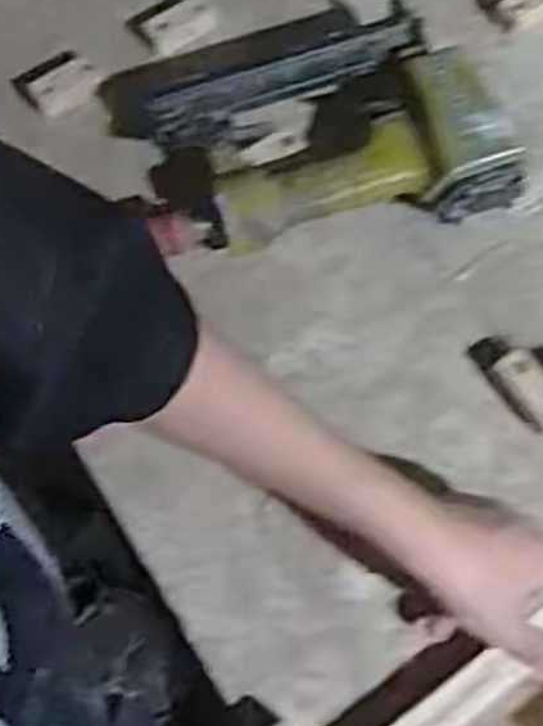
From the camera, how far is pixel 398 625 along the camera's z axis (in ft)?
1.869

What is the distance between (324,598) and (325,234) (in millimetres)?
223

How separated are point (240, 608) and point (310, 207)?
24.2 centimetres

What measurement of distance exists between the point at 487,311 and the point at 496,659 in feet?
0.679

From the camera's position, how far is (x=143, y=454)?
0.599m

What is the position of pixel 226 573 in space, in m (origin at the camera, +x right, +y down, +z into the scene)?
(-0.025, 0.117, 0.579)

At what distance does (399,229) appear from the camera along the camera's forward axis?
64.3cm

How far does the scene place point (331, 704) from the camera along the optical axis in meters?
0.558

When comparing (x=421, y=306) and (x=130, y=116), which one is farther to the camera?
(x=130, y=116)

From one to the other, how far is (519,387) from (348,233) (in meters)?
0.147

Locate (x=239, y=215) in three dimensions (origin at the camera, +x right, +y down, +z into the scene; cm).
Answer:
(-2.0, -9.2, 60.5)

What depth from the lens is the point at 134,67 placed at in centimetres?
70.4

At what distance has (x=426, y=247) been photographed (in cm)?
64.2

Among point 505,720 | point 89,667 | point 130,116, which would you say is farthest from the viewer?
point 130,116

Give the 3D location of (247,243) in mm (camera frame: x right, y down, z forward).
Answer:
(-15, -75, 614)

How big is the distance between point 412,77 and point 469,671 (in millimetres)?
357

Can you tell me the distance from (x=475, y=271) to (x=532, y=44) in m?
0.192

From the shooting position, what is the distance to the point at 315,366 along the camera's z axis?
2.029ft

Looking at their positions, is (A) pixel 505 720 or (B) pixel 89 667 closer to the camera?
(B) pixel 89 667

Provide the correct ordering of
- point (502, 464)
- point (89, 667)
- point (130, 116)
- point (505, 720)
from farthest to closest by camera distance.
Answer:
1. point (130, 116)
2. point (502, 464)
3. point (505, 720)
4. point (89, 667)

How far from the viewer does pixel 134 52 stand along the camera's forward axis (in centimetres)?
70.3

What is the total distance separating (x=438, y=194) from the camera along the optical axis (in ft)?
2.005

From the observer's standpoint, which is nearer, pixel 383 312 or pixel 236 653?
pixel 236 653
